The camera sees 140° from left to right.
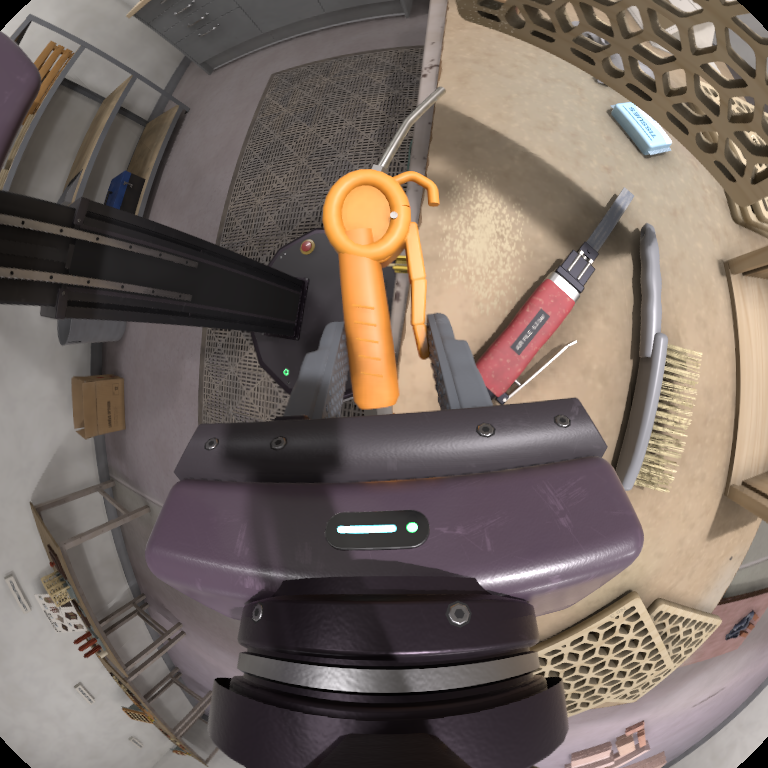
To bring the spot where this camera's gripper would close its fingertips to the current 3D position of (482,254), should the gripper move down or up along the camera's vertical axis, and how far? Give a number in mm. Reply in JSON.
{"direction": "up", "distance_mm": 106}

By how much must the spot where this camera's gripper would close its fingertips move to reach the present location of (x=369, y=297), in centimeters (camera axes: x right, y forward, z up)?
(-0.9, -1.9, 1.4)

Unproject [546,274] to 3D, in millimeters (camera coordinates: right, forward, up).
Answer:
(164, 276, 111)

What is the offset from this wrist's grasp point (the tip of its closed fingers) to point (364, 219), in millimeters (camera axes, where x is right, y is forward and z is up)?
(-11, -21, 55)

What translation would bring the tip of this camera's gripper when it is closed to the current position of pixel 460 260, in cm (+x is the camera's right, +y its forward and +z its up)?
(7.6, 13.6, 10.0)

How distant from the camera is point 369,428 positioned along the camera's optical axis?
76mm

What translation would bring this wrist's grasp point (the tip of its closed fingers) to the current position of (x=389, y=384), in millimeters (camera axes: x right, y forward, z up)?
(1, -13, -26)

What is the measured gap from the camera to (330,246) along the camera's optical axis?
2.700ft

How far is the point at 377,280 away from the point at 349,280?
0.044 feet

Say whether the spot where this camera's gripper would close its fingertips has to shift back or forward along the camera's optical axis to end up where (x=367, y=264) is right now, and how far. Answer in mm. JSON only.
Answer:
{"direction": "back", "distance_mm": 20}

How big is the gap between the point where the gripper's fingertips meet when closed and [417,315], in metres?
0.022

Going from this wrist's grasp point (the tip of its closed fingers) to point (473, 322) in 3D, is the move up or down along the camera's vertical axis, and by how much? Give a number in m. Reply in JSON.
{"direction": "up", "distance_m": 0.035}

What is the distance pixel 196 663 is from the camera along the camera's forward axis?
179.8cm

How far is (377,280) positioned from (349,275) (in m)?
0.014

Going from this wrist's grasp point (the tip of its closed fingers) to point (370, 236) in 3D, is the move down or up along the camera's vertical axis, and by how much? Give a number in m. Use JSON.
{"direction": "up", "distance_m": 0.046}

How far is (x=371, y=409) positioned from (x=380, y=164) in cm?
13.1

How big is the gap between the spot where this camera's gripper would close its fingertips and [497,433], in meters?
0.103

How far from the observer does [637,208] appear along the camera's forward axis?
0.236 metres

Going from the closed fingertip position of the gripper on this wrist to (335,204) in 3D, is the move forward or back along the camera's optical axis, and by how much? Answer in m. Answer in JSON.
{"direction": "back", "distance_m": 0.025}

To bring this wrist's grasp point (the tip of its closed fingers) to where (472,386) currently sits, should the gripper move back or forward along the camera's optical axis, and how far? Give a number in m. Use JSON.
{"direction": "back", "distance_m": 0.058}
